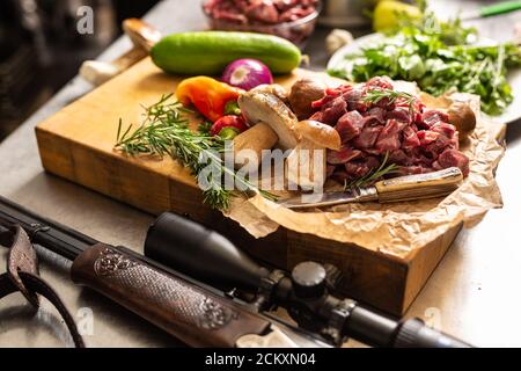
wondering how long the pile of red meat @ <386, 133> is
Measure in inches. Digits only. 6.8
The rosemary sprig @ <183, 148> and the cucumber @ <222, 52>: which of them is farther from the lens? cucumber
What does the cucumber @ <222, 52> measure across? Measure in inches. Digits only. 2.0
